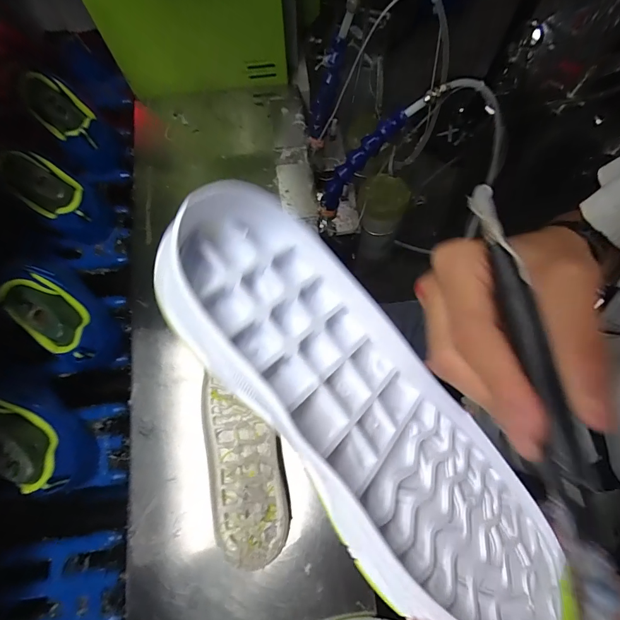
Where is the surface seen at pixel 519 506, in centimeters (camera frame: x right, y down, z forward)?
(11.1, 10.4, 19.2)

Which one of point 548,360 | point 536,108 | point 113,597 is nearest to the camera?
point 548,360

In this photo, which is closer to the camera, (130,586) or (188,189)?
(130,586)

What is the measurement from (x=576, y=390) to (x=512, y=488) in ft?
0.28

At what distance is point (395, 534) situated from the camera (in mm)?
148

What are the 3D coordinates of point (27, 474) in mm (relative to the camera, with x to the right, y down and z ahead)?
(-266, 155, 342)

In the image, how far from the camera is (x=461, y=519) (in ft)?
0.56

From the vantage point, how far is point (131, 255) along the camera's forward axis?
0.51 meters

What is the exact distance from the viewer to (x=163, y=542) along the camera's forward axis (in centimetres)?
37.4

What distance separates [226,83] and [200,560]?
1.991ft

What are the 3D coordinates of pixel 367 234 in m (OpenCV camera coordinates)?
(0.088, -0.117, 0.562)

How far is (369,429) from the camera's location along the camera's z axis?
16.3 cm

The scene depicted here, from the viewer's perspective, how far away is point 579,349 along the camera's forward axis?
0.14 meters

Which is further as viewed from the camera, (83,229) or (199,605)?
(83,229)

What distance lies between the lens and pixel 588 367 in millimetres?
139

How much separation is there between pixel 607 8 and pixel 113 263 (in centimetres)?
106.1

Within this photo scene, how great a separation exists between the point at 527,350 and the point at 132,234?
50.9 centimetres

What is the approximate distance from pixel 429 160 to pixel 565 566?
4.441 ft

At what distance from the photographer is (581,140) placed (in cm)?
77.3

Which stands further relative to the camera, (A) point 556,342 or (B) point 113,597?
(B) point 113,597

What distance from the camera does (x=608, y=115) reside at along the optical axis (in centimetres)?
72.6

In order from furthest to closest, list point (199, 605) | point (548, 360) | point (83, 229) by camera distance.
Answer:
point (83, 229), point (199, 605), point (548, 360)

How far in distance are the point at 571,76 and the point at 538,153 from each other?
178 millimetres
